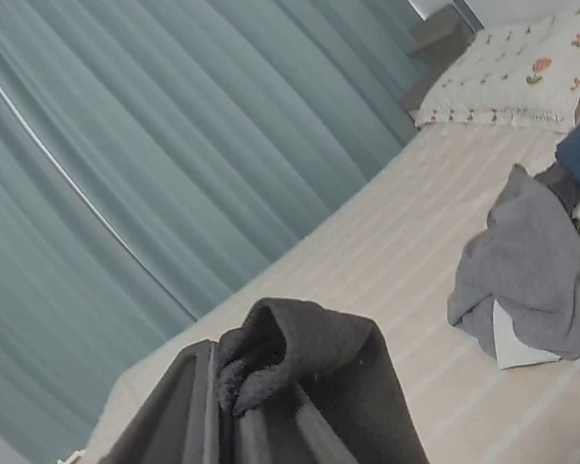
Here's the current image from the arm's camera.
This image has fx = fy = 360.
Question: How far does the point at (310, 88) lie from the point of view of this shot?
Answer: ~1.46 m

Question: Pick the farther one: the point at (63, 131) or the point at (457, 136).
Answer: the point at (63, 131)

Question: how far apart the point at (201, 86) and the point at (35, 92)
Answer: ~0.78 m

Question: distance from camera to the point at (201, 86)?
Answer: ~1.38 m

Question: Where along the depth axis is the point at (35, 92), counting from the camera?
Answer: ~1.26 m

